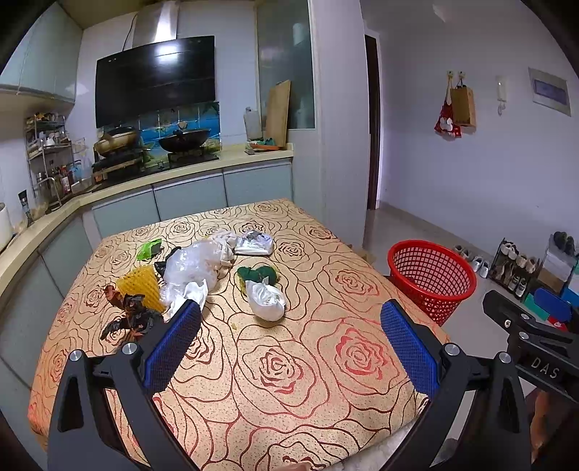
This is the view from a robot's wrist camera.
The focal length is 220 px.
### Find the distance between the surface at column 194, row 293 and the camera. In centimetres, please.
The surface at column 194, row 293 sits about 29.8 centimetres away.

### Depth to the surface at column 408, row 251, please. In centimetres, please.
It's 46.9 centimetres away.

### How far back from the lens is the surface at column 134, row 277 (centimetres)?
25.8 centimetres.

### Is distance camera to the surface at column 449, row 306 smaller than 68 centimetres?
Yes.

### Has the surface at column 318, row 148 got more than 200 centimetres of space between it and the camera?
No.

